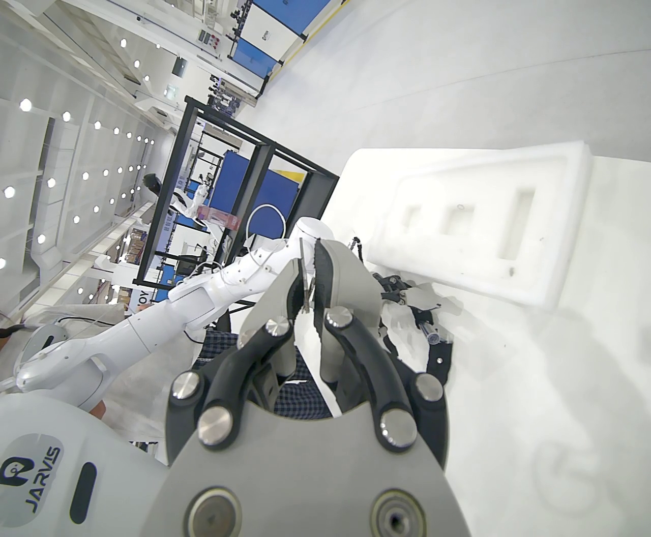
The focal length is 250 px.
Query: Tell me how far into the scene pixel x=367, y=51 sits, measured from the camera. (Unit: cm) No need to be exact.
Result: It's about 215cm away.
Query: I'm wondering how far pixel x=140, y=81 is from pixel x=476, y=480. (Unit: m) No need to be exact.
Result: 7.66m
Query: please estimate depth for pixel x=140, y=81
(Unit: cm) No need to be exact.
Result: Estimated at 512cm.
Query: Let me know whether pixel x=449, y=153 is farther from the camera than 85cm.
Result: No.
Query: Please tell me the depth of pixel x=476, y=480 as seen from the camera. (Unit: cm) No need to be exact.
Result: 28cm or so.
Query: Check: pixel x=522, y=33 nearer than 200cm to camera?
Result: Yes.
